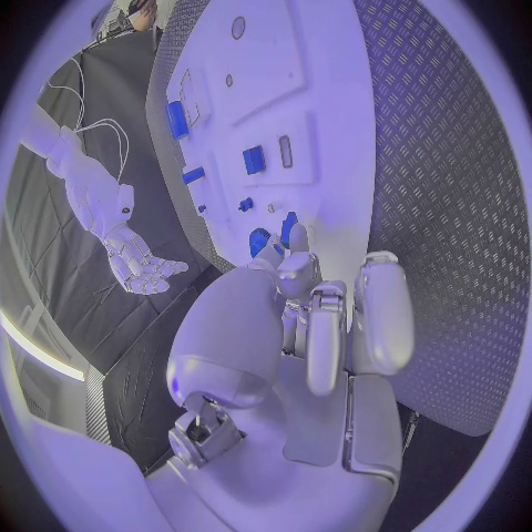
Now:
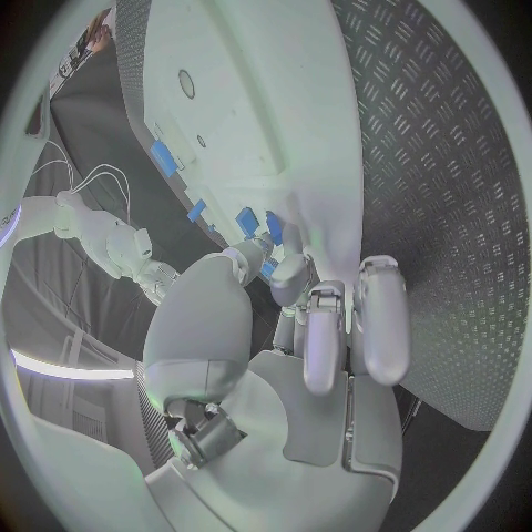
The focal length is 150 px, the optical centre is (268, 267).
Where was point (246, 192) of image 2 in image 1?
[260, 130]
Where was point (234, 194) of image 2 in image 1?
[243, 143]
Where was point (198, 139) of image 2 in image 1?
[227, 79]
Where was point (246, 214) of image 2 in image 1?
[256, 149]
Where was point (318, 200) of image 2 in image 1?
[338, 115]
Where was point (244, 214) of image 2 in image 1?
[253, 149]
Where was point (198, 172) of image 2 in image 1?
[208, 133]
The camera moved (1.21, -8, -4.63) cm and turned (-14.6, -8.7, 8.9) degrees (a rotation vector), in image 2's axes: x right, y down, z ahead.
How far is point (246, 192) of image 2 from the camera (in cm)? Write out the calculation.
Same point in image 1: (260, 130)
Lens distortion: too large to triangulate
Estimated depth ≈ 14.7 cm
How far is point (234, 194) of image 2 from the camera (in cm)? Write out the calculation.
Same point in image 1: (243, 143)
Lens distortion: too large to triangulate
Estimated depth ≈ 17.4 cm
